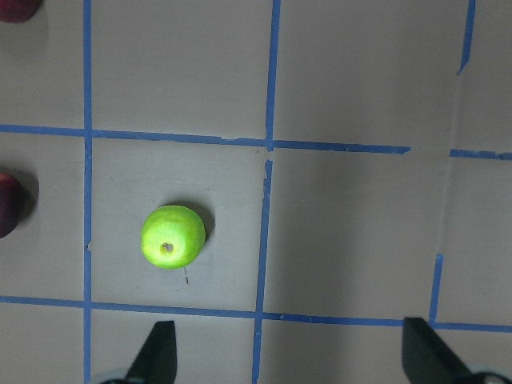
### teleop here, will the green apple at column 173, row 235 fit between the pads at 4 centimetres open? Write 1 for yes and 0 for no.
0

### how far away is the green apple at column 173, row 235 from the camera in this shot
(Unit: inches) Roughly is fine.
Approx. 17 inches

